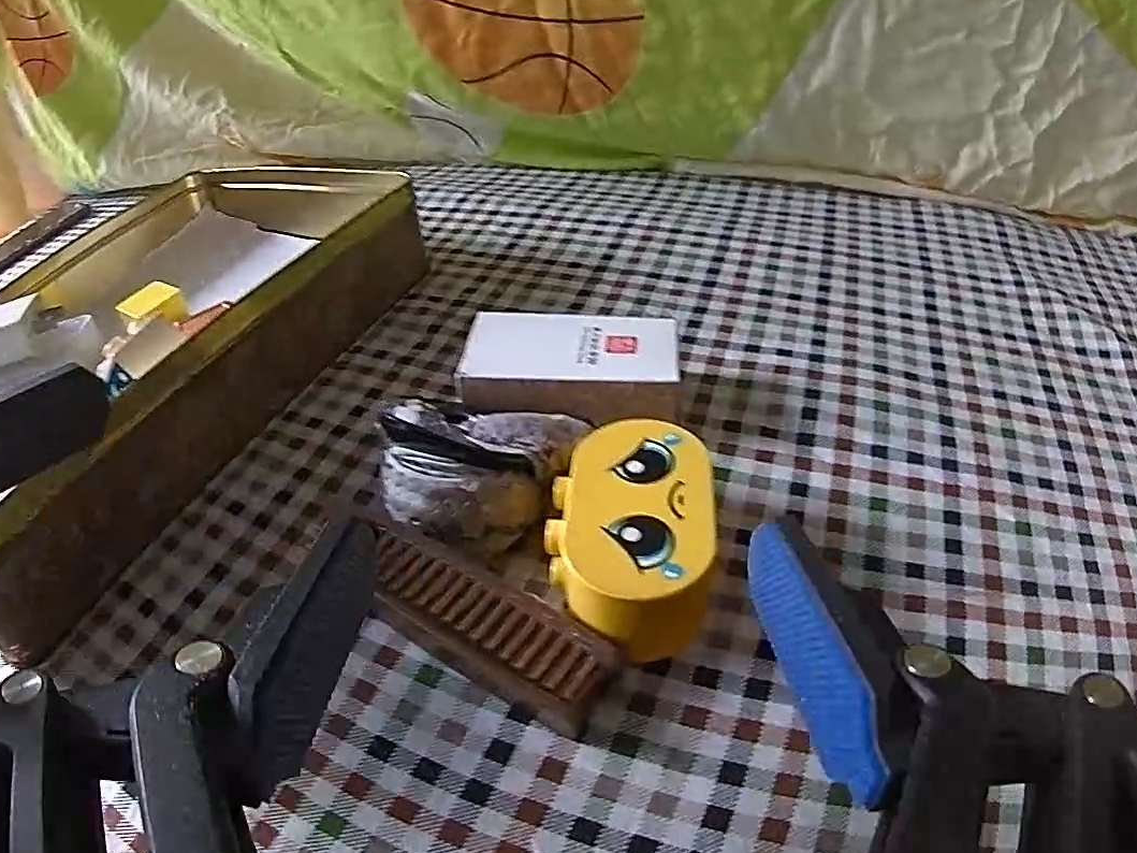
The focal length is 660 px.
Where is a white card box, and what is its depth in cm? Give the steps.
Position in the image: (569, 355)
Opposite edges: (457, 363), (681, 374)
Apparent size = sqrt((681 - 457)^2 + (374 - 363)^2) = 224 px
True size ≈ 7.6 cm
Distance = focal length * true size / apparent size = 660 * 7.6 / 224 = 22.4 cm
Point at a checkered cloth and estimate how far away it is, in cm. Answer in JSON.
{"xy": [982, 473], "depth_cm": 19.4}
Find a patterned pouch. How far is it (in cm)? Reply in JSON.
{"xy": [462, 473], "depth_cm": 17.6}
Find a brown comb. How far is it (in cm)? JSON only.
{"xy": [489, 623], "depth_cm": 15.3}
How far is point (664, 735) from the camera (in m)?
0.14
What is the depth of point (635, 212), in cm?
37.8
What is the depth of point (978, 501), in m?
0.18
